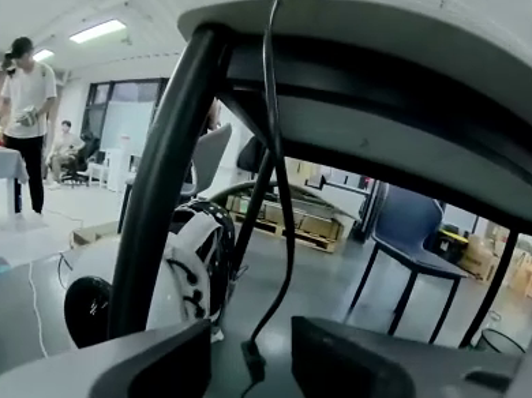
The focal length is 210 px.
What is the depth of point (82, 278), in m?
0.318
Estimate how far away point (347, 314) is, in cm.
98.7
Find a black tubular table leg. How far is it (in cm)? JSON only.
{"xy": [190, 90], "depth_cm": 15.8}
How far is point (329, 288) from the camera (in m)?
1.241
